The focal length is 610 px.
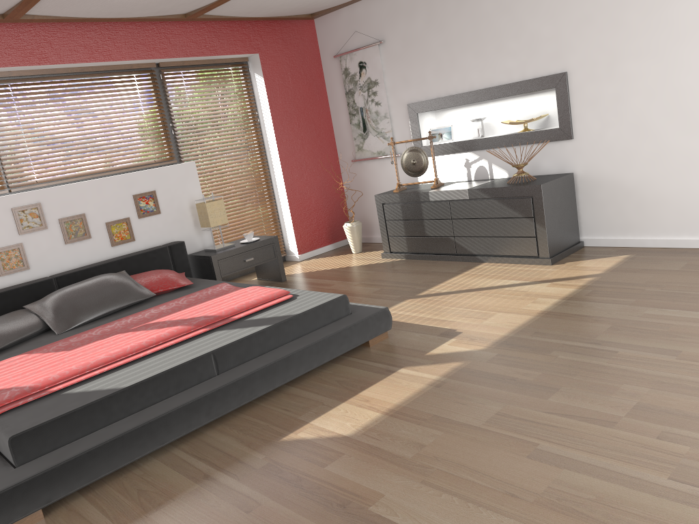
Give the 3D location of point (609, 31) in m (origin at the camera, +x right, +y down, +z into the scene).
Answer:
(1.85, -1.65, 4.31)

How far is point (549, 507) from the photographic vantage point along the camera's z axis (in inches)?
73.3

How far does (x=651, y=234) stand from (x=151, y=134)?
4.19 metres

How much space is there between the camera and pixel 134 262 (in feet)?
15.8

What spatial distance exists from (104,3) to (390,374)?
10.2 ft

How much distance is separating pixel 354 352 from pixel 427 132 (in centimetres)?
304

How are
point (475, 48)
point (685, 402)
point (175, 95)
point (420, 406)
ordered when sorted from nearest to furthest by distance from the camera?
point (685, 402)
point (420, 406)
point (475, 48)
point (175, 95)

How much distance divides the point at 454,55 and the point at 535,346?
3112 mm

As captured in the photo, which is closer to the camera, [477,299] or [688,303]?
[688,303]

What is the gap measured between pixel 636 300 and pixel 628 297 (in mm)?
81

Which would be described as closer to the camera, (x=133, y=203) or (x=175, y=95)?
(x=133, y=203)

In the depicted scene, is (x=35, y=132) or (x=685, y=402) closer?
(x=685, y=402)

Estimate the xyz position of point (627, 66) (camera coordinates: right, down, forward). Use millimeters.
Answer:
(1972, -1386, 4291)

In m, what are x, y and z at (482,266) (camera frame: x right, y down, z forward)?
(1.06, 0.04, 4.82)

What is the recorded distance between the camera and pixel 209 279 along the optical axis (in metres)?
5.13

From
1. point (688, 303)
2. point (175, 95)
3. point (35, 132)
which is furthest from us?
point (175, 95)

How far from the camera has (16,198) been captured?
14.4ft

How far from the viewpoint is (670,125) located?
13.8ft

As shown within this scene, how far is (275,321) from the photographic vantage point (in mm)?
3246

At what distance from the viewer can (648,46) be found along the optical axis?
13.6ft

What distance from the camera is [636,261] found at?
4214 millimetres

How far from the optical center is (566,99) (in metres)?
4.65

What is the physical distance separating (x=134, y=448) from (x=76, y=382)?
0.50 m
